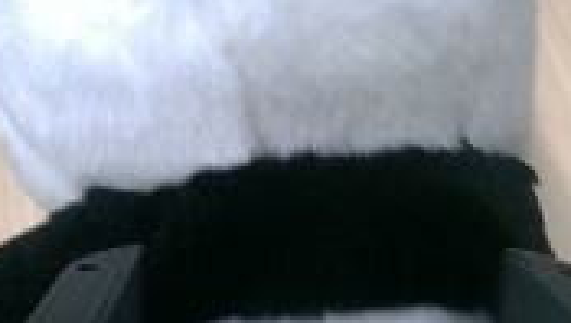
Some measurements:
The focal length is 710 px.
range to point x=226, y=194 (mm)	137
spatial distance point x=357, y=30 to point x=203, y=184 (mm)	43
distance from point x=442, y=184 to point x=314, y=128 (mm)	29
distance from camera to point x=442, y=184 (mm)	137
